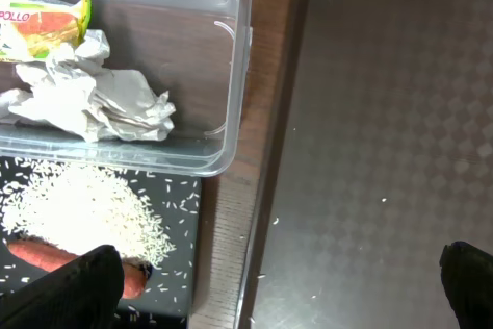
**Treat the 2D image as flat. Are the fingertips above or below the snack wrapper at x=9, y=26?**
The fingertips appear below the snack wrapper at x=9, y=26 in the 2D image.

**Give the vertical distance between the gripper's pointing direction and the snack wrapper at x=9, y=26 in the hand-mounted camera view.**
Jog 0.036 metres up.

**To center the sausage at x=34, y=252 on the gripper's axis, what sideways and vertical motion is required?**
Move 0.226 metres left and 0.156 metres down.

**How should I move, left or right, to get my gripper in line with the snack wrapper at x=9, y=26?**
It's left for the snack wrapper at x=9, y=26.

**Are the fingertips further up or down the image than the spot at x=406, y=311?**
In the image, the fingertips appear further up.

